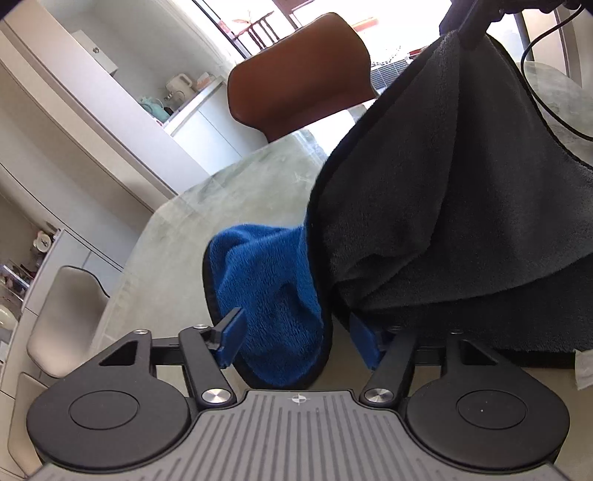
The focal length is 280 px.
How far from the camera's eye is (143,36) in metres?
1.435

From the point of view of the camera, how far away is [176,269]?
1.048ft

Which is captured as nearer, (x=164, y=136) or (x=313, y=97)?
(x=313, y=97)

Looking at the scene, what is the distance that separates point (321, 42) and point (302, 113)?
23.4cm

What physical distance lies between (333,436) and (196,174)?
1486 millimetres

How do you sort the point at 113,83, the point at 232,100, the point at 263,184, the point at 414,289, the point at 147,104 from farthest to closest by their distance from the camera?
the point at 147,104 → the point at 113,83 → the point at 232,100 → the point at 263,184 → the point at 414,289

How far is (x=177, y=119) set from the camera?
4.764ft

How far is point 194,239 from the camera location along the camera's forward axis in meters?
0.338

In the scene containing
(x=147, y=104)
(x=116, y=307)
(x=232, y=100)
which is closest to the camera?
(x=116, y=307)

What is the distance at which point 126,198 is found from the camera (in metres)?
1.246

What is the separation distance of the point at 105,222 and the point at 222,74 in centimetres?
145.8

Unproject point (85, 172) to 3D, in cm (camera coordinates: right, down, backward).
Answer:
(-107.1, -39.0, -105.4)

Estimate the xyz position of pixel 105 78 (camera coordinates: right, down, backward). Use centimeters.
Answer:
(-95.7, -85.4, -92.2)

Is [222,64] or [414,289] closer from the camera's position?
[414,289]

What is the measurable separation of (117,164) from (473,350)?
1.478m

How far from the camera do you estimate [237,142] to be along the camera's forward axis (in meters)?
1.861

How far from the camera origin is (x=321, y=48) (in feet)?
1.943

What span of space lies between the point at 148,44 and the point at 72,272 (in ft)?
6.229

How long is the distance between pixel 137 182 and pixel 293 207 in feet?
4.232

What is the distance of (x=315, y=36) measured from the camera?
576mm

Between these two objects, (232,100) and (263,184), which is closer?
(263,184)

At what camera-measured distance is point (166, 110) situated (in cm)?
176.8

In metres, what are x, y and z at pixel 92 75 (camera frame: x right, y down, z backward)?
(-0.999, -0.848, -0.856)
